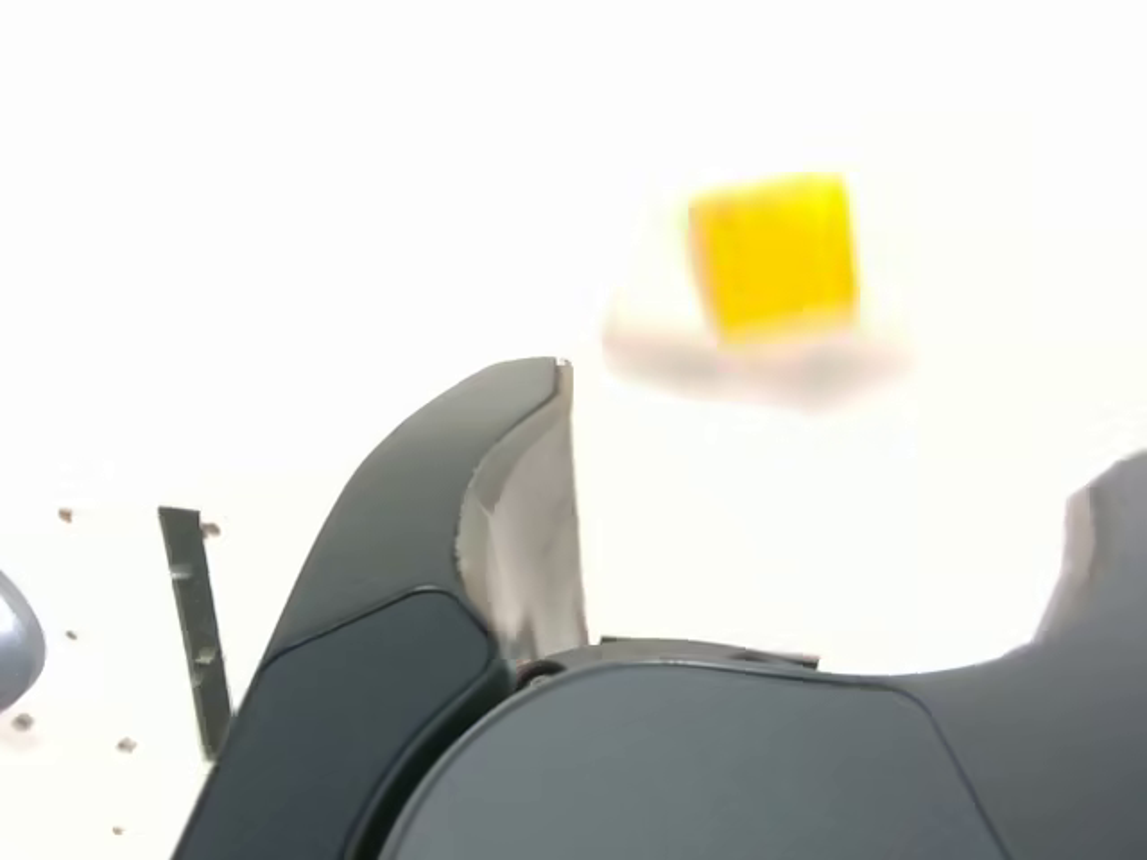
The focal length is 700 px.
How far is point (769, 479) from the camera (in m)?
0.272
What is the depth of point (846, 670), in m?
0.308
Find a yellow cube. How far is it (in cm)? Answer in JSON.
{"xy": [771, 242], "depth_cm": 20.0}
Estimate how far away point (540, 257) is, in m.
0.242
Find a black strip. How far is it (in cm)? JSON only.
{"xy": [181, 527], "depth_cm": 29.6}
